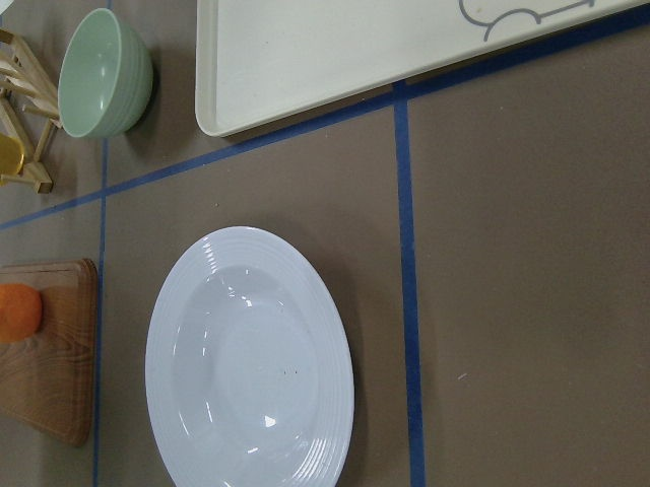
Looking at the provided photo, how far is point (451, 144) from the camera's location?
292 mm

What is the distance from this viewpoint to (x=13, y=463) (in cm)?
66.4

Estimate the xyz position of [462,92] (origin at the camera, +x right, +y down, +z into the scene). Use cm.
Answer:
(8.5, -9.2, 29.0)

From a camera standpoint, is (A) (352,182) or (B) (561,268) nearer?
(B) (561,268)

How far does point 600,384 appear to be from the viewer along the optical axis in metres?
0.23

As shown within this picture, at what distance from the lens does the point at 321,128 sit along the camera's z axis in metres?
0.36

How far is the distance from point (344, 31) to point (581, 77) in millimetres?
171

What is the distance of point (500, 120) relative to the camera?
0.28 meters

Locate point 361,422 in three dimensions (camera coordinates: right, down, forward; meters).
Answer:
(0.024, 0.123, 0.317)

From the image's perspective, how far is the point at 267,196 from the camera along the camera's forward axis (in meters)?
0.39

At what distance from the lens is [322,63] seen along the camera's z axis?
35.8 cm

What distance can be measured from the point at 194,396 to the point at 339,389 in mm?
160

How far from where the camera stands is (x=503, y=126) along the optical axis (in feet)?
0.90

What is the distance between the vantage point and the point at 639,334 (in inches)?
8.90

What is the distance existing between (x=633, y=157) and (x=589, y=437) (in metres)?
0.14

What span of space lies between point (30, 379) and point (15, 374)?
2.17 inches

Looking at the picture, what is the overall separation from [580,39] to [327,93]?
0.17 metres

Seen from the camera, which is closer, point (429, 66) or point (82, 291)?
point (429, 66)

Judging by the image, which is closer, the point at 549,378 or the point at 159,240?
the point at 549,378

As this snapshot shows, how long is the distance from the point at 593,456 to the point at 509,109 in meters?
0.19

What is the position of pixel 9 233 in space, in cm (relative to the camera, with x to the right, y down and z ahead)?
(-49.6, -1.2, 73.4)

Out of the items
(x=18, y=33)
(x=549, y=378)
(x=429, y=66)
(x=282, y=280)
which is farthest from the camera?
(x=18, y=33)

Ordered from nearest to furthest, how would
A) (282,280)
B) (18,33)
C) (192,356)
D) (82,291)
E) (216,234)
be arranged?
(282,280), (216,234), (192,356), (82,291), (18,33)
